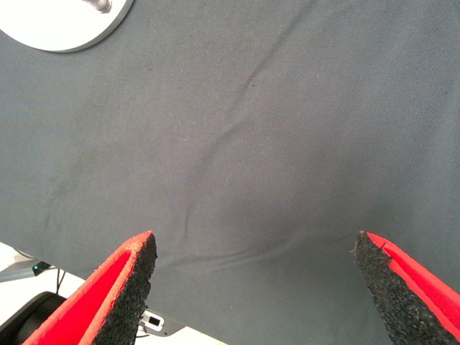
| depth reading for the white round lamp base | 18.8 centimeters. |
